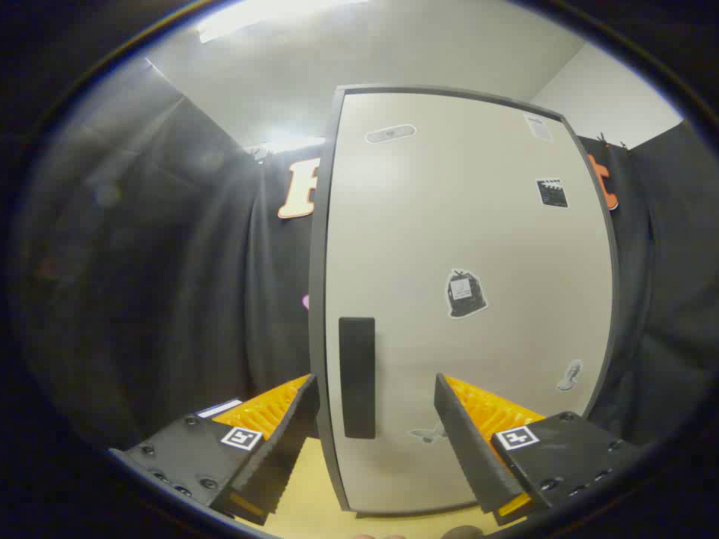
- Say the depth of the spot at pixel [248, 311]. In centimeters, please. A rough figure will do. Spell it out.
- Eighty centimetres
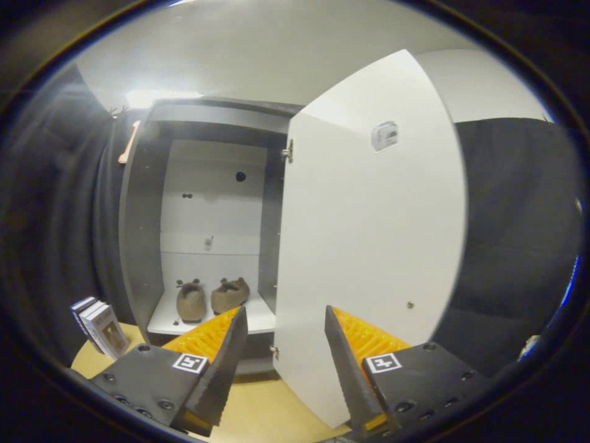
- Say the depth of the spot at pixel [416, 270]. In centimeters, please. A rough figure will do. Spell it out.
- Seventeen centimetres
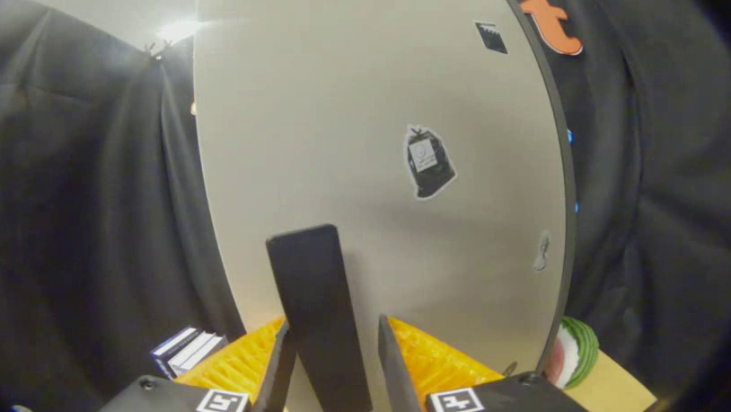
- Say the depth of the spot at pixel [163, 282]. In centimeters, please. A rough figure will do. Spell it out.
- Sixty-six centimetres
